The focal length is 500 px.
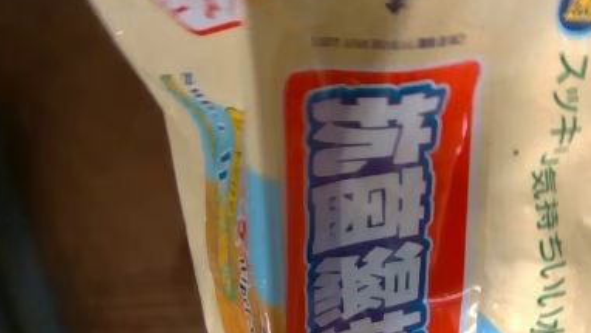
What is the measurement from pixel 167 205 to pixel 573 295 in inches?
7.06

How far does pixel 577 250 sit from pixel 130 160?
205 millimetres

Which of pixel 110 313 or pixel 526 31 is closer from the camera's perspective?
pixel 526 31

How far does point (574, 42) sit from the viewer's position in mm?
116

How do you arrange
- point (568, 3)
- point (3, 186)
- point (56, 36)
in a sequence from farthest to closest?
1. point (3, 186)
2. point (56, 36)
3. point (568, 3)

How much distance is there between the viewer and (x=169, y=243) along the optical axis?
0.819ft

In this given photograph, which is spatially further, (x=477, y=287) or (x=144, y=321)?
(x=144, y=321)

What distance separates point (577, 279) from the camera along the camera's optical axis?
0.393ft

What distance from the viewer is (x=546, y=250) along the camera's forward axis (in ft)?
0.392

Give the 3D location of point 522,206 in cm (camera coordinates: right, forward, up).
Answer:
(5.4, 12.0, -1.0)

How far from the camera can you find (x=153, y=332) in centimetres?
27.7

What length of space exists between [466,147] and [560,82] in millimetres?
25

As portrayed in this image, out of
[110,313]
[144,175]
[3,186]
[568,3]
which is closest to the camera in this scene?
[568,3]

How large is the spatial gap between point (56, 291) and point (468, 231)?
31.5 centimetres

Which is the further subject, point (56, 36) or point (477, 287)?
point (56, 36)

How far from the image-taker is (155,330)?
0.275 meters

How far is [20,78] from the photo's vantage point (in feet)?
1.019

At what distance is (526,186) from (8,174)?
0.334 metres

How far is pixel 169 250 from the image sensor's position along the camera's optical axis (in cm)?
25.1

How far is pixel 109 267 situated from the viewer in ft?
0.960

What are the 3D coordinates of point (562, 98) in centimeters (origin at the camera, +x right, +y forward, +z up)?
(6.2, 11.7, 1.6)

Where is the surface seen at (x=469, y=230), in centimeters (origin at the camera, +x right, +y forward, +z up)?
(4.3, 12.3, -1.6)

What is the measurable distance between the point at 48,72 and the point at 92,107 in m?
0.045
